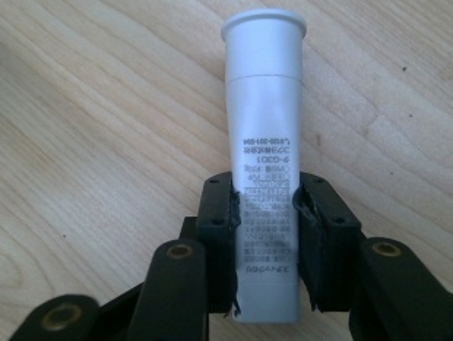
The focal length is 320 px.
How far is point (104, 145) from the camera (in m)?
0.11
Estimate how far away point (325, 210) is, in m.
0.07
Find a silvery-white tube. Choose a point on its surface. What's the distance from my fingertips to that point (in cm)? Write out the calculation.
Where the fingertips would meet: at (261, 194), depth ≈ 11.2 cm
Silvery-white tube: at (263, 32), depth ≈ 7.2 cm
Ahead = object depth - fingertip depth = 7.2 - 11.2 = -4.0 cm
Right of the fingertips ≈ -0.3 cm
Down from the fingertips ≈ -3.9 cm
Distance = √(ahead² + right² + down²) = √((-4.0)² + (-0.3)² + (-3.9)²) = 5.6 cm
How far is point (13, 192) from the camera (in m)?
0.11
